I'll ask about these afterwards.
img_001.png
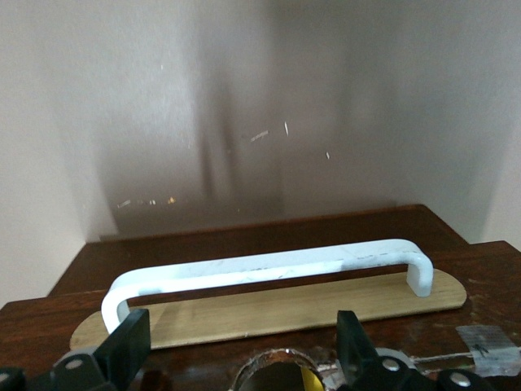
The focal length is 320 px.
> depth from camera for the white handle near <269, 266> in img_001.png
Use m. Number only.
0.16
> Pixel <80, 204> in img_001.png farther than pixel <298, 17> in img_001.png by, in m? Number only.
0.05
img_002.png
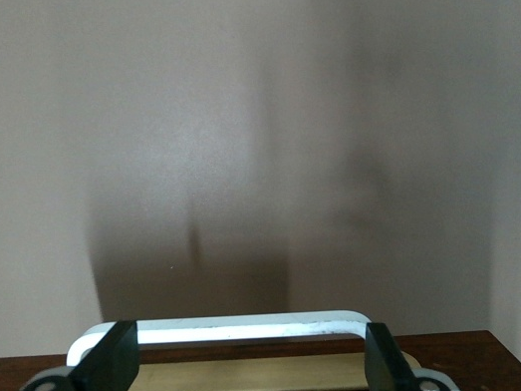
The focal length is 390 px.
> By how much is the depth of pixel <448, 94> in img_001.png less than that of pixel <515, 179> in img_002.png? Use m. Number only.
0.04
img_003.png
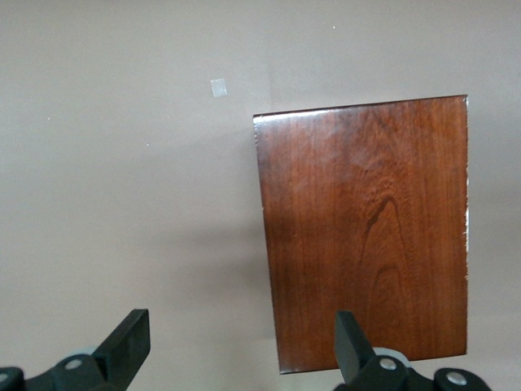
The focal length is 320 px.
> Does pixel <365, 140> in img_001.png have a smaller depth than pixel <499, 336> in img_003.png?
yes
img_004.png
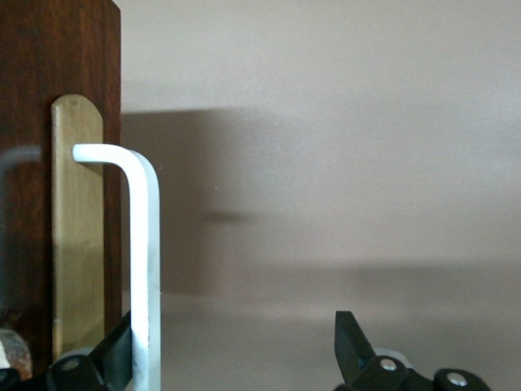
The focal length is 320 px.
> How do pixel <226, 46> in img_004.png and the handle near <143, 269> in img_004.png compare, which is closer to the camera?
handle near <143, 269> in img_004.png
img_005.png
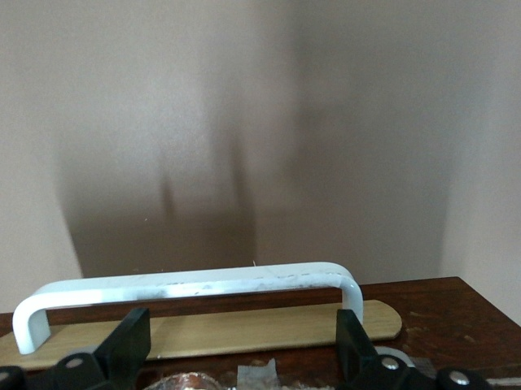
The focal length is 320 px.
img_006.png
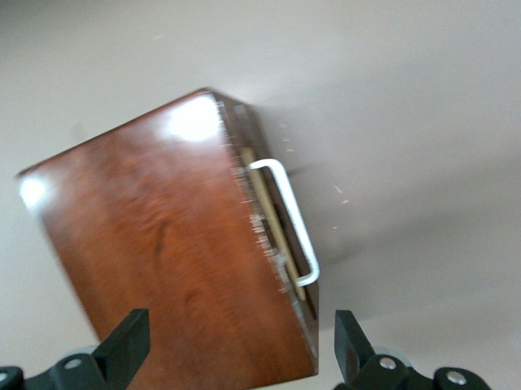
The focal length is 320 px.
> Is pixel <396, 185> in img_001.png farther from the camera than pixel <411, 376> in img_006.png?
yes
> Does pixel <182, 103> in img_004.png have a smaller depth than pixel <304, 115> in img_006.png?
yes
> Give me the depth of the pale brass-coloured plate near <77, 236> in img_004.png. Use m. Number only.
0.14
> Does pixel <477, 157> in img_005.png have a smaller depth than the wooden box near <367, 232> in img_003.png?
yes
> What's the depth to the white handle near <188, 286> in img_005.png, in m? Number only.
0.15
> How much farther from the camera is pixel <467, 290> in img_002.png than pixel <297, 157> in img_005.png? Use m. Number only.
0.06
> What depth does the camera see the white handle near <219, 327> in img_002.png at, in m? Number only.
0.21
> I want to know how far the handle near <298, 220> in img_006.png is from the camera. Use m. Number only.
0.38
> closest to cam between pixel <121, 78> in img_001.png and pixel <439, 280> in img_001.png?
pixel <439, 280> in img_001.png
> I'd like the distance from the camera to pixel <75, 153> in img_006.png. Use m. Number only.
0.35
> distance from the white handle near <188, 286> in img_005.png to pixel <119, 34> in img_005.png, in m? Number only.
0.21
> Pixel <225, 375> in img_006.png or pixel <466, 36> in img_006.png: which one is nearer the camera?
pixel <225, 375> in img_006.png
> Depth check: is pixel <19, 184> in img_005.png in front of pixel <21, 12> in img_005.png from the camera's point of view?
no
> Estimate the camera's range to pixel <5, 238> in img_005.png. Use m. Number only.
0.29
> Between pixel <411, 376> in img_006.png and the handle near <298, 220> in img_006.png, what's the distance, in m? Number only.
0.28
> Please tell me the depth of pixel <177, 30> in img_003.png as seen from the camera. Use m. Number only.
0.55
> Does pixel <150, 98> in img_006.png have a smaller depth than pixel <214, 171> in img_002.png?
no
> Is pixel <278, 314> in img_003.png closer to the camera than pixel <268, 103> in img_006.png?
yes
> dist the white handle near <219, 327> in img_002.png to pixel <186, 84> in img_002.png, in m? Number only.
0.20
